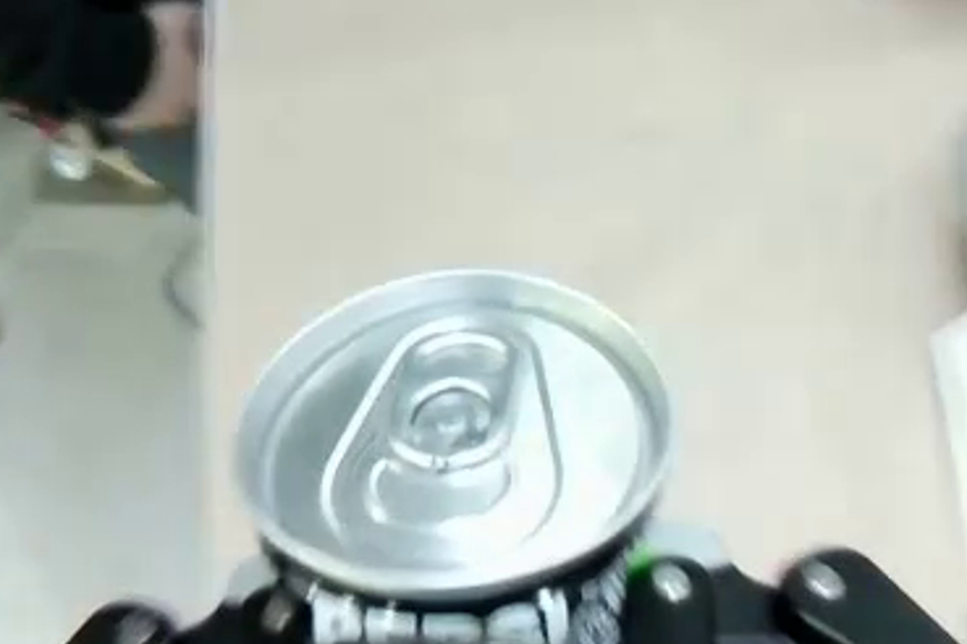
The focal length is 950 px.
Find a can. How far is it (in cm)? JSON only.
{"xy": [454, 459], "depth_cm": 10.7}
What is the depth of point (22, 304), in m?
1.494
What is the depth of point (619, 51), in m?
0.402
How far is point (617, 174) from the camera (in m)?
0.380
